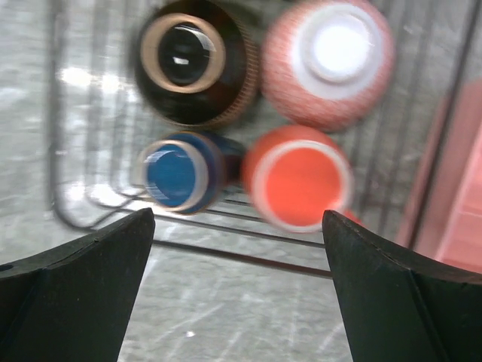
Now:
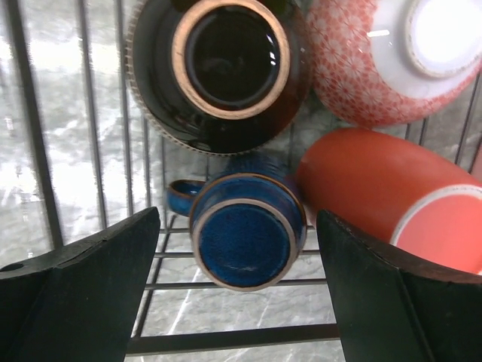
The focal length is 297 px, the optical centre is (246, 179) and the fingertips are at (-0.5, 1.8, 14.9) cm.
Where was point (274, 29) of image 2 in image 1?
[213, 37]
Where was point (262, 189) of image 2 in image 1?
[193, 141]
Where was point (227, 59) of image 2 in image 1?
[182, 54]
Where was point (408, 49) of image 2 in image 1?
[305, 60]
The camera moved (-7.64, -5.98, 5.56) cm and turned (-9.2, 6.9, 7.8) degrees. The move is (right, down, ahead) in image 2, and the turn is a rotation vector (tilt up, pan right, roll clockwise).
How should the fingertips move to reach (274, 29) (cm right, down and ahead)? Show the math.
Match in image 1: (213, 37)
Lens distortion: small
Without the rotation = (213, 37) rotated by (9.2, -6.9, -7.8) degrees = (146, -22)
Parallax in x = 146 - 274 = -128 px
Pixels from centre = 146 - 246 = -100 px
Depth = (focal length * move right - pixels from centre * move ahead) / parallax = (297 * (-7.64) - (-100) * 5.56) / (-128) = (-2269.08 - (-556)) / (-128) = -1713.08 / (-128) = 13.4 cm
Right of the camera = (x - centre x) * depth / focal length = (274 - 246) * 13.4 / 297 = 1.3 cm
Down from the camera = (y - centre y) * depth / focal length = (29 - 179) * 13.4 / 297 = -6.8 cm
Offset = (right, down, depth) - fingertips = (1.3, -6.8, 13.4) - (-0.5, 1.8, 14.9) = (1.8, -8.6, -1.5) cm
Between the fingers? no
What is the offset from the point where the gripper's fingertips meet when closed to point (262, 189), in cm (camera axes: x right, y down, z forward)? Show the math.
Match in image 1: (193, 141)
Lens distortion: small
Without the rotation = (193, 141) rotated by (9.2, -6.9, -7.8) degrees = (144, 100)
Parallax in x = 144 - 262 = -118 px
Pixels from centre = 144 - 246 = -102 px
Depth = (focal length * move right - pixels from centre * move ahead) / parallax = (297 * (-7.64) - (-102) * 5.56) / (-118) = (-2269.08 - (-567.12)) / (-118) = -1701.96 / (-118) = 14.4 cm
Right of the camera = (x - centre x) * depth / focal length = (262 - 246) * 14.4 / 297 = 0.8 cm
Down from the camera = (y - centre y) * depth / focal length = (189 - 179) * 14.4 / 297 = 0.5 cm
Offset = (right, down, depth) - fingertips = (0.8, 0.5, 14.4) - (-0.5, 1.8, 14.9) = (1.3, -1.3, -0.5) cm
Between the fingers? maybe
